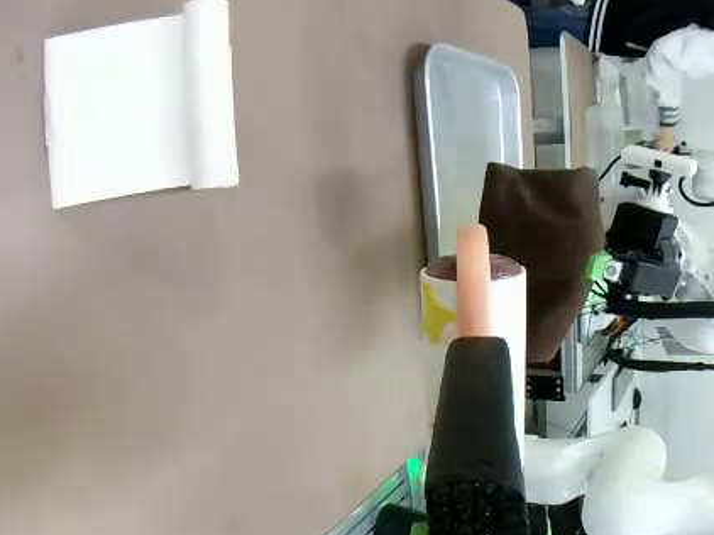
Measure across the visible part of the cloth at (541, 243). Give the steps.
Physical size ≈ 15.7 cm
Opposite edges: (541, 170), (541, 361)
Size in the image = 361 − 170 = 191 px
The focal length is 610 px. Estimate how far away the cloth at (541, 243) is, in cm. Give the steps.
Depth = focal length × physical size ÷ size in the image = 610 × 15.7 ÷ 191 = 50.1 cm
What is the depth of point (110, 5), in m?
0.303
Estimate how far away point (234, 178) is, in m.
0.312
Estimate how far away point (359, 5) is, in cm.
53.4
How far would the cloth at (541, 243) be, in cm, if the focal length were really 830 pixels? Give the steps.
Depth = focal length × physical size ÷ size in the image = 830 × 15.7 ÷ 191 = 68.2 cm
